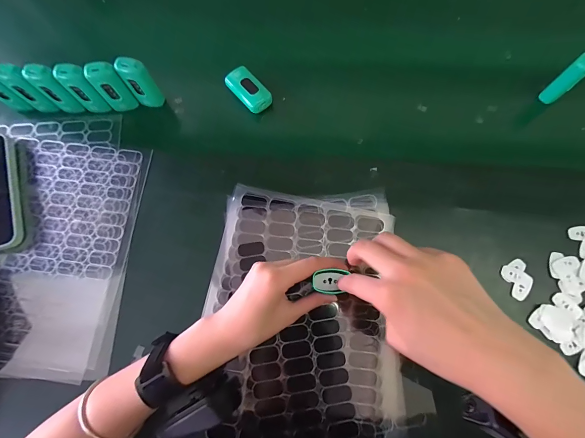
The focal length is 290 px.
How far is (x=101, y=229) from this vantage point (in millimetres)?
369

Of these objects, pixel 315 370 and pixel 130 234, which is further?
pixel 130 234

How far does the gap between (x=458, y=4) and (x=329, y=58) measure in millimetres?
207

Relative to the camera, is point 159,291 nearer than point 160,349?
No

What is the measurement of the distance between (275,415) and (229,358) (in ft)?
0.280

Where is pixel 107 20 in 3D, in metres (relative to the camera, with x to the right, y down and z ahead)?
(-0.497, -0.533, 0.826)

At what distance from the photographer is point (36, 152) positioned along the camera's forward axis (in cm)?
39.4

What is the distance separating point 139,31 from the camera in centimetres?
89.7

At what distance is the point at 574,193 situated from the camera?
35.0cm

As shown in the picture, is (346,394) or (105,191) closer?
(346,394)

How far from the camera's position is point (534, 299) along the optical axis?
1.058 feet

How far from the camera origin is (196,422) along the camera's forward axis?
0.270 metres

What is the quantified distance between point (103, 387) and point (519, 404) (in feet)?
1.108

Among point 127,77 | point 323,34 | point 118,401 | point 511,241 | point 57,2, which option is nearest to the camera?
point 118,401

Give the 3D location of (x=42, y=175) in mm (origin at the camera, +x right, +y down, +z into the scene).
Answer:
(-316, -54, 384)

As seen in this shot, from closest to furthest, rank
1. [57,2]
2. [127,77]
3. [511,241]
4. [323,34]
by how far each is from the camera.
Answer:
[511,241] < [127,77] < [323,34] < [57,2]

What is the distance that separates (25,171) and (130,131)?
0.448 ft

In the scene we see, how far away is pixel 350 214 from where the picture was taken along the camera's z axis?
349mm

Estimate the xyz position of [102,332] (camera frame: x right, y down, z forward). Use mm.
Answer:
(-215, 130, 337)

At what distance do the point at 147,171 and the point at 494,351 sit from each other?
398 mm

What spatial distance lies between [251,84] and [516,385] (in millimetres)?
416

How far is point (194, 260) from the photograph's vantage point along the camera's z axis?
0.415 meters

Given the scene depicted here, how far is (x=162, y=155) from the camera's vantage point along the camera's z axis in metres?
0.389
